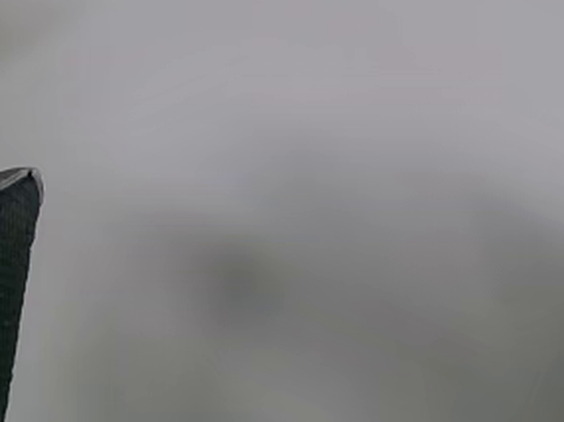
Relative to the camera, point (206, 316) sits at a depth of 15 cm.
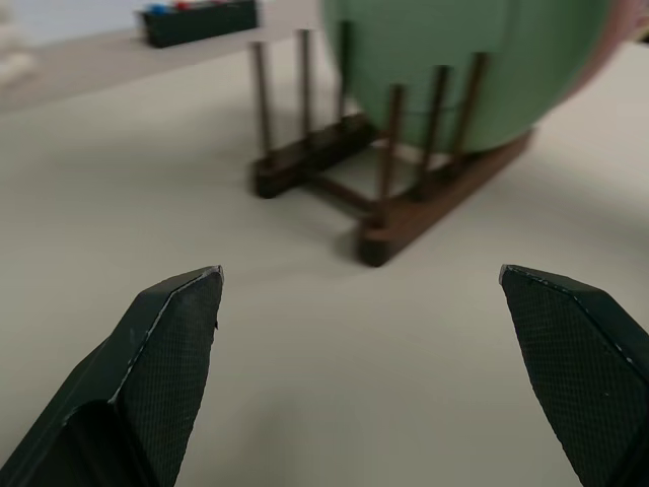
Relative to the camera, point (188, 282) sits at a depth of 8 cm.
